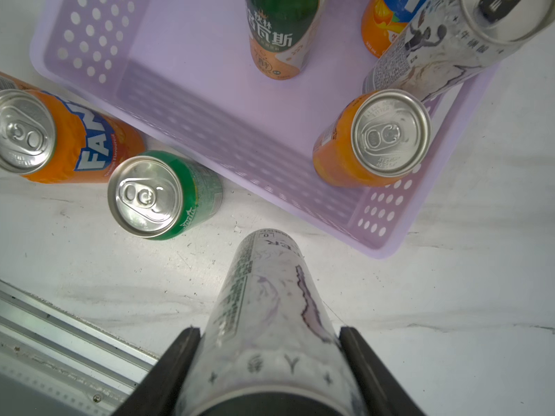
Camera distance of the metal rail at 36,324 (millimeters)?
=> 284mm.
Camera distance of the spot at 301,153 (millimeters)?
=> 273mm.
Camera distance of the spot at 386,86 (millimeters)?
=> 210mm.
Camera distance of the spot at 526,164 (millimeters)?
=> 280mm.
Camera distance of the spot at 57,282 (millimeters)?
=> 279mm.
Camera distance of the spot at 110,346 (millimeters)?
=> 288mm.
